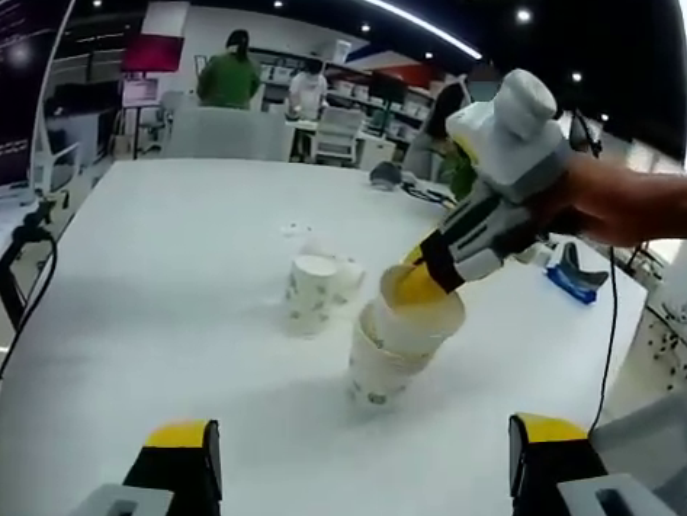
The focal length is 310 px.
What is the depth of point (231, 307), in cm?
37.1
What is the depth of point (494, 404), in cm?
33.7
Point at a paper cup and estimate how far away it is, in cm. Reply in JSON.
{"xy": [314, 272], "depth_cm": 33.1}
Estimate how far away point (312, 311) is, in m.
0.345
